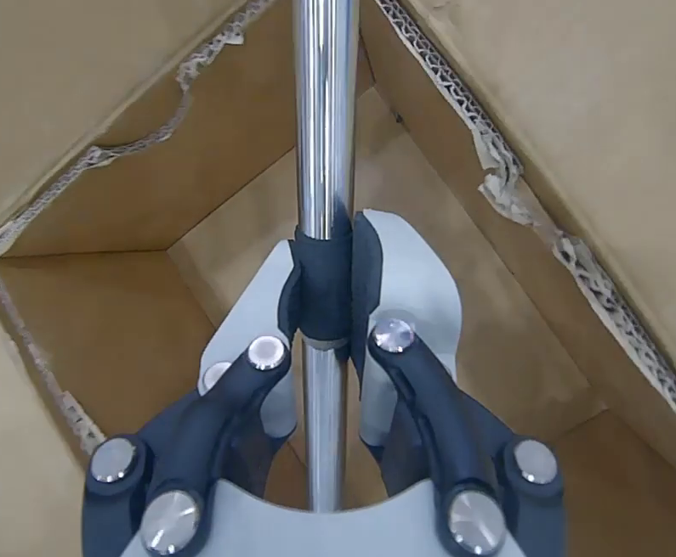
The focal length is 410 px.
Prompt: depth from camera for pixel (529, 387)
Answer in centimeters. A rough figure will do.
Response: Pixel (529, 387) sits about 30 cm away.

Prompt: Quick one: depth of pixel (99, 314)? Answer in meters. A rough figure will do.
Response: It's roughly 0.25 m from the lens.

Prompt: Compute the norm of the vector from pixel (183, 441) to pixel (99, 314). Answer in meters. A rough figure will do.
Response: Around 0.21 m, point to point.

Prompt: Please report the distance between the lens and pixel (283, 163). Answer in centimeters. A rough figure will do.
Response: It's about 32 cm away.

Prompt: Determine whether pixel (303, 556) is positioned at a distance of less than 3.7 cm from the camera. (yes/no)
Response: No

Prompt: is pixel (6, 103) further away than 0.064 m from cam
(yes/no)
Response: Yes

